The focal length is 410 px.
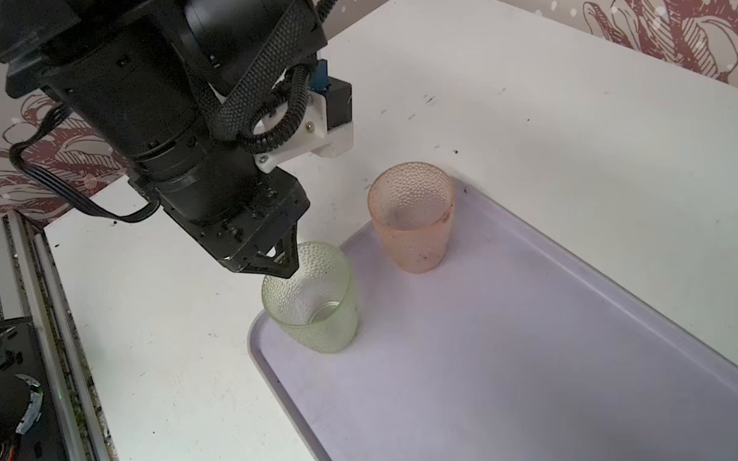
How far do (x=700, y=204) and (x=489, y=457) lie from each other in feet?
0.972

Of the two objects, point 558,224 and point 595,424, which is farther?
point 558,224

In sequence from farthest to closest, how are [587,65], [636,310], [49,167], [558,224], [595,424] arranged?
1. [49,167]
2. [587,65]
3. [558,224]
4. [636,310]
5. [595,424]

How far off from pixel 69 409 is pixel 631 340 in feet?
1.668

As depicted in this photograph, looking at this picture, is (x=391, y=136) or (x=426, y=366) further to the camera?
(x=391, y=136)

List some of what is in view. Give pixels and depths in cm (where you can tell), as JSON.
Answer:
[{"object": "lavender tray", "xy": [539, 411], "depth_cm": 30.4}, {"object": "pink glass", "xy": [412, 214]}]

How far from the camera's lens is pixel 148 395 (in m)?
0.374

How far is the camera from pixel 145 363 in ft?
1.294

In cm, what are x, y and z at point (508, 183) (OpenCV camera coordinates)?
(14.7, -4.5, 44.0)

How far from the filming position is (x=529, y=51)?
56.2cm

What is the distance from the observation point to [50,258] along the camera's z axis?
52.0 cm

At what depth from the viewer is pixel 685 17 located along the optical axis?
48.3 centimetres

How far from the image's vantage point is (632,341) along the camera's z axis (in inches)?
12.63

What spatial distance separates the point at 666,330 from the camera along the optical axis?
31.7cm

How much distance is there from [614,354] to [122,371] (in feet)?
1.469

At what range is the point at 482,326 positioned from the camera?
0.352 meters

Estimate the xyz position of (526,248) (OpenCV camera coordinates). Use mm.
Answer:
(149, 18, 387)

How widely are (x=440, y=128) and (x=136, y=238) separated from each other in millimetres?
394
